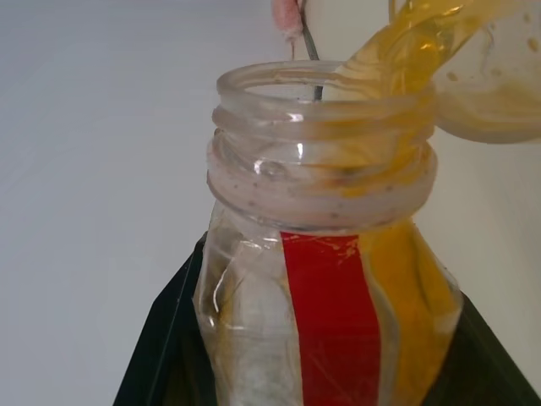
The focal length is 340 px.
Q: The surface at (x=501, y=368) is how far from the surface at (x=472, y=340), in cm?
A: The distance is about 0.7 cm.
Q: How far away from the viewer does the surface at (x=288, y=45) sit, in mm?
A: Its depth is about 592 mm.
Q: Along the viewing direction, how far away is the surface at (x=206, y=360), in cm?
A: The depth is 6.5 cm.
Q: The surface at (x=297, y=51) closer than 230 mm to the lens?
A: No.
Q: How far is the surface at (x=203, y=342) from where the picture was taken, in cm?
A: 6.5 cm.
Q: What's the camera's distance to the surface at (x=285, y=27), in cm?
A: Approximately 50.8 cm.
